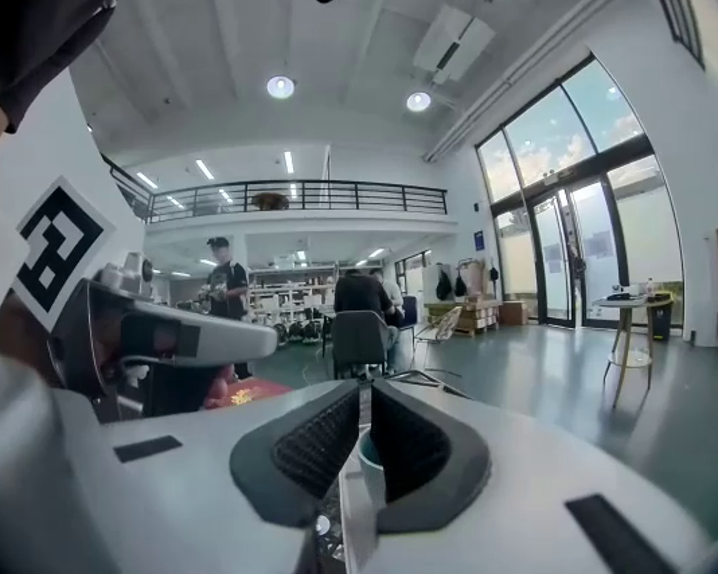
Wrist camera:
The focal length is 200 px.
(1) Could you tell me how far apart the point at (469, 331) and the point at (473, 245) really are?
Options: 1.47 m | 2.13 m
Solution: 2.13 m
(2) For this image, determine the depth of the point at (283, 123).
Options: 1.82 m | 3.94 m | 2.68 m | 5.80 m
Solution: 3.94 m
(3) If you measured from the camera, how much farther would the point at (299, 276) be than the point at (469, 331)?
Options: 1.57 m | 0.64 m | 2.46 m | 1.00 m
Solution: 1.00 m
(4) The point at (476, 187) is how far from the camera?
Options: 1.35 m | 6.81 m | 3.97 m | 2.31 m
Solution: 3.97 m
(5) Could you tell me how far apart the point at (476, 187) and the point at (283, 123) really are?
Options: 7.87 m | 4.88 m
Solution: 4.88 m
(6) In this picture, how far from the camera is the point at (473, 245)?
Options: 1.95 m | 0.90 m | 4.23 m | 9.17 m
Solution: 4.23 m
